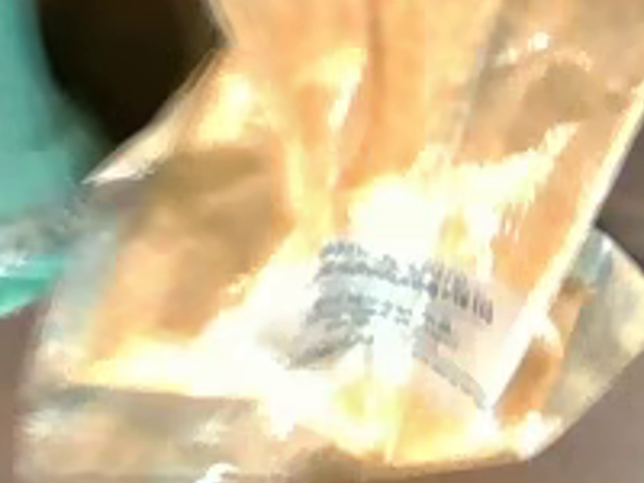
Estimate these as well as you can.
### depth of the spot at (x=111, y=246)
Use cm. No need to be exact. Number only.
20

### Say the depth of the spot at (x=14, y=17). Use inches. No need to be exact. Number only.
7

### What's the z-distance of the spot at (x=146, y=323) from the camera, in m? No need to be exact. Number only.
0.20

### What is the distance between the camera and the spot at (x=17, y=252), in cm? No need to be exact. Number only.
19

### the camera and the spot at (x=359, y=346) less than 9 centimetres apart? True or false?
False

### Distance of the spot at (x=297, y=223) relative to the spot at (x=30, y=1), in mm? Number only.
73

